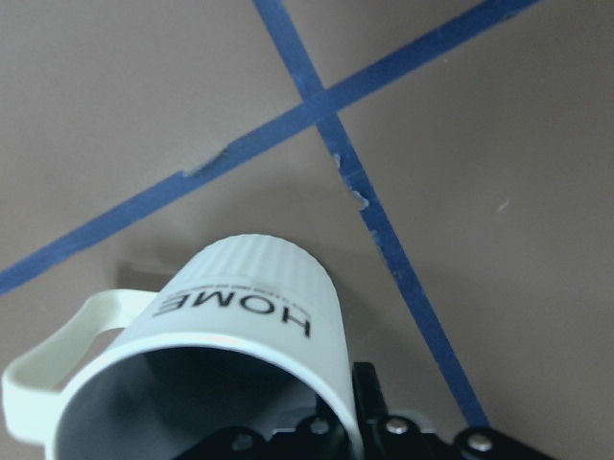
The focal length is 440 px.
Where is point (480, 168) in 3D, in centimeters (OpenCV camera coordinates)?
(7.4, -2.7, 19.5)

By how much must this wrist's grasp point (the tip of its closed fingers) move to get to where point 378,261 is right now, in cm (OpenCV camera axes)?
(2.0, -4.4, 4.7)

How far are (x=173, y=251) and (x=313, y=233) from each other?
0.066 metres

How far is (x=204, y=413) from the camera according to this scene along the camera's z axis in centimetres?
18.0

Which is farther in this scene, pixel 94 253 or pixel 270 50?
pixel 94 253

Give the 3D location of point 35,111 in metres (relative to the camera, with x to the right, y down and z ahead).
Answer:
(-0.119, -0.051, 0.191)

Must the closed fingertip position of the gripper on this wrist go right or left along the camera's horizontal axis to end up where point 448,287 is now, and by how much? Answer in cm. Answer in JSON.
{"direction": "right", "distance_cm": 5.3}

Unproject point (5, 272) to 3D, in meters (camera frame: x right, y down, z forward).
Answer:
(-0.146, 0.021, 0.211)

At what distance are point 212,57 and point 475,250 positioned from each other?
14.4 cm

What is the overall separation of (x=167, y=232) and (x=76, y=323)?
5.5 cm

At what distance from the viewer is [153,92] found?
188 mm

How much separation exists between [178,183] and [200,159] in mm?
15

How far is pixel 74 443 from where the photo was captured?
126mm

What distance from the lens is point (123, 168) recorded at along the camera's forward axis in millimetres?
197

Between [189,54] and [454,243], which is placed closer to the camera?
[189,54]

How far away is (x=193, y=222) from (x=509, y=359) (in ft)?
0.552

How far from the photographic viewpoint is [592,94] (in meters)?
0.186

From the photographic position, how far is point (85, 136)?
0.193 meters

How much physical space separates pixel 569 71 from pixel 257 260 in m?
0.150

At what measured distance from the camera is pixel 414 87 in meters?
0.186

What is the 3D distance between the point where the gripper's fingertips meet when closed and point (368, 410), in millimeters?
37

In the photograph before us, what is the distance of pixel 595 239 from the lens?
0.203 m

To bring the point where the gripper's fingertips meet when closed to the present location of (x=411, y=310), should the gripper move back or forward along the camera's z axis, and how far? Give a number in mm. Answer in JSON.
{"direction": "forward", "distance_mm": 54}

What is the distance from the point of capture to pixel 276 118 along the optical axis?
19.0 cm
